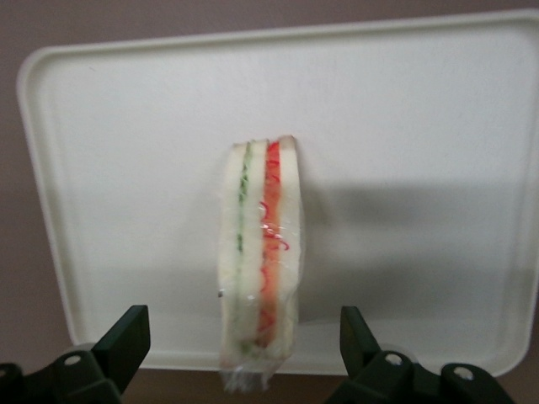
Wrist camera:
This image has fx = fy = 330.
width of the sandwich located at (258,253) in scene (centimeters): 5
